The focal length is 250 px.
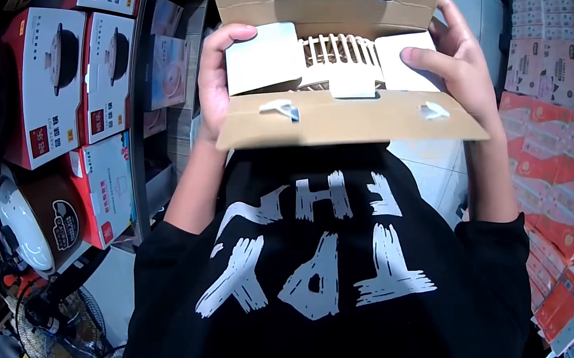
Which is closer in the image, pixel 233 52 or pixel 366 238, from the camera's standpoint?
pixel 233 52

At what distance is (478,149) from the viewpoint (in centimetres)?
21.2

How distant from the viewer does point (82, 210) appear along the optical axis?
36.6 centimetres

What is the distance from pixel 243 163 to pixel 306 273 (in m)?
0.228

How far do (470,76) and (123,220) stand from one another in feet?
2.153

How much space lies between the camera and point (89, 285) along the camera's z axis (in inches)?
25.58

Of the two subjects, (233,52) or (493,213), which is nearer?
(233,52)

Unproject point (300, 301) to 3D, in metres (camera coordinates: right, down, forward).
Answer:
(0.011, 0.096, 0.179)

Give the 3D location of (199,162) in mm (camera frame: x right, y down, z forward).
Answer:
(-105, -20, 289)

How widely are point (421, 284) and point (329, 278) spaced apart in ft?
0.263

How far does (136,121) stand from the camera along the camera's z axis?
1.563ft

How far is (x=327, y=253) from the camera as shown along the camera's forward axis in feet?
0.720

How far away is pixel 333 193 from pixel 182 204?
0.194m

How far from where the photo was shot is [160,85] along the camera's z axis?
594 millimetres

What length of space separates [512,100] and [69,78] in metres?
1.846

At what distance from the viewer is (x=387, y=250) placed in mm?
209

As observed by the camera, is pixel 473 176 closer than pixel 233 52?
No

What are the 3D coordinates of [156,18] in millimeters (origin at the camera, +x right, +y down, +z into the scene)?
(-387, -479, 557)

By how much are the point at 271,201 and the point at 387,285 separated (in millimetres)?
160

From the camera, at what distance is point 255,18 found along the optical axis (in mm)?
186

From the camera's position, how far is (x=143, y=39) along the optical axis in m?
0.420
